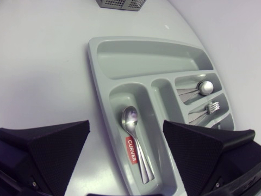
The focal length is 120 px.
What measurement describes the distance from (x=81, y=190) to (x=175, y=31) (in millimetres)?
527

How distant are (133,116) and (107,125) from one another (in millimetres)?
47

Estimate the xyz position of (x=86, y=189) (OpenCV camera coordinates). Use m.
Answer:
(-0.059, 0.127, 0.128)

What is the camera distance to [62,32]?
0.625 feet

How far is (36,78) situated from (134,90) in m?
0.15

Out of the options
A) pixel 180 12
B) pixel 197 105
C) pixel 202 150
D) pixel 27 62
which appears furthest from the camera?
pixel 180 12

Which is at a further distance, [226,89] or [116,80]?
[226,89]

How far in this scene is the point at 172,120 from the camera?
0.21 meters

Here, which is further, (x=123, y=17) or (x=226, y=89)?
(x=226, y=89)

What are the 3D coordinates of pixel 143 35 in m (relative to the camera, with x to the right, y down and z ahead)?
(0.034, -0.163, 0.294)

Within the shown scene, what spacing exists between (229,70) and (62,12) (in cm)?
67.4

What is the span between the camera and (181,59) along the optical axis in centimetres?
32.9

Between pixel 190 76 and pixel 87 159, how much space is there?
0.25 meters

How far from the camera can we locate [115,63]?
0.716ft

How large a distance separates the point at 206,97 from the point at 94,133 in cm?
27.8

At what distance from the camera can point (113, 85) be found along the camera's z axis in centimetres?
16.3

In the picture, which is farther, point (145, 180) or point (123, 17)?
point (123, 17)

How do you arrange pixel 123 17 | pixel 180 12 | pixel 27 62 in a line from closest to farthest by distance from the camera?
1. pixel 27 62
2. pixel 123 17
3. pixel 180 12

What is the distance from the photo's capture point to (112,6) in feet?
0.89

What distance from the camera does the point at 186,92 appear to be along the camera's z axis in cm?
27.8

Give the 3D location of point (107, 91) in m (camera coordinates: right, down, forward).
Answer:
(-0.030, -0.008, 0.157)

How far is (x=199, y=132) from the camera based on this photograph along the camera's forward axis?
61mm

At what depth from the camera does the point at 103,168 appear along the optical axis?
15.1cm
